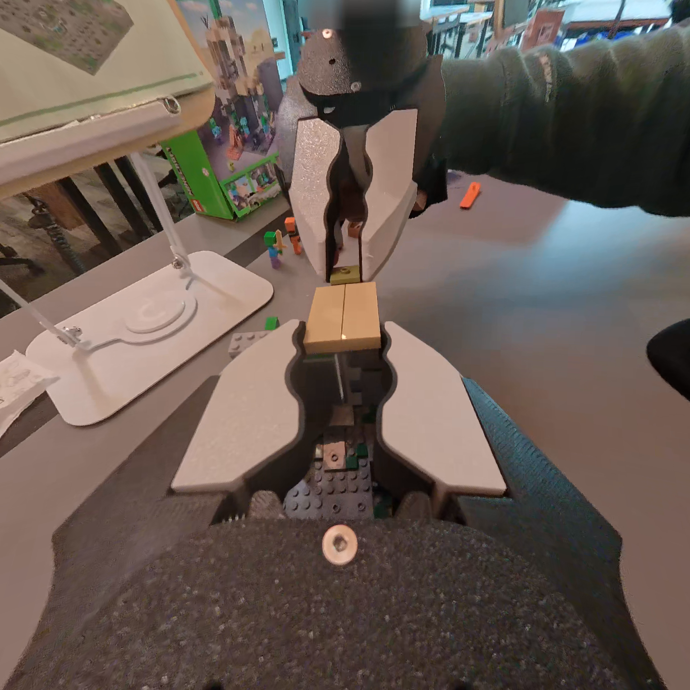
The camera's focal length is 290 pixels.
<question>Would you say the spot at column 492, row 322 sits under 53 cm away from the camera?</question>
<answer>Yes</answer>
<question>Between the spot at column 182, row 371 and the tan-topped tower at pixel column 343, row 317, what's closest to the camera?</question>
<answer>The tan-topped tower at pixel column 343, row 317 is nearer the lens.</answer>
<question>Please tell me the depth of the spot at column 587, row 99 as seen from the camera.</question>
<answer>Around 20.7 cm.</answer>
<question>From the camera, how far is the spot at column 663, row 235?</question>
<answer>Its depth is about 36.7 cm.</answer>
<question>Is the spot at column 218, row 211 more in the foreground than the spot at column 629, row 506?</question>
<answer>No</answer>
<question>So how far away from us is the spot at column 670, row 509 in this picture?</question>
<answer>About 18.1 cm.</answer>
<question>Distance from the tan-topped tower at pixel column 343, row 317 to the spot at column 670, row 509?</question>
<answer>Best guess: 24.0 cm.</answer>
